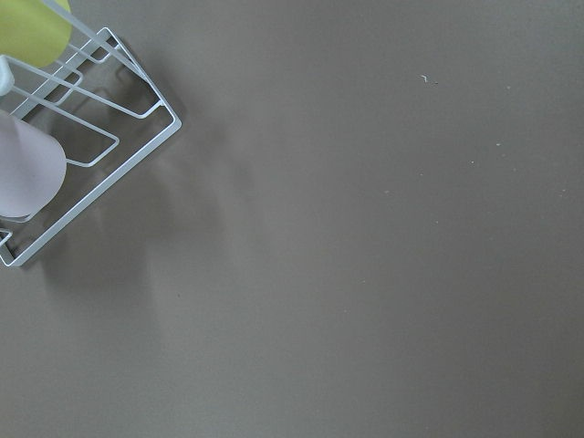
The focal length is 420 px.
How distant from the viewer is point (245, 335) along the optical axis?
0.385 metres

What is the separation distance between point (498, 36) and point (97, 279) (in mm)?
434

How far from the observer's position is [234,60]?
41.2 cm

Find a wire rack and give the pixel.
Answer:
(145, 76)

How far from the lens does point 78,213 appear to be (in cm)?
42.8

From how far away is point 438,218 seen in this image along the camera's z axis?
362 mm

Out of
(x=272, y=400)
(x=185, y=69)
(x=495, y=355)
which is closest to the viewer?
(x=495, y=355)

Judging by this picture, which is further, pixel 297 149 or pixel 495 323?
pixel 297 149

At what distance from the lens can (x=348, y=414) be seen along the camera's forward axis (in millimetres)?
361

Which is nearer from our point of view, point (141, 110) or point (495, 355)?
point (495, 355)

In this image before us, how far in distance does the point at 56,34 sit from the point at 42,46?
0.014 metres

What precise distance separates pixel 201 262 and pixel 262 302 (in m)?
0.070

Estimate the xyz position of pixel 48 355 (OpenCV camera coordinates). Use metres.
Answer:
(-0.243, 0.133, 0.422)

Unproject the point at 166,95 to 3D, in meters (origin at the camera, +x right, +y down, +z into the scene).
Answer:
(-0.125, -0.126, 0.423)

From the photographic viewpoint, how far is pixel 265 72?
405mm

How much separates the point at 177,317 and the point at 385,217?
21.3 cm

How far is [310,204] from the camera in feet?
1.262

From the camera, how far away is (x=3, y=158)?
0.297 meters
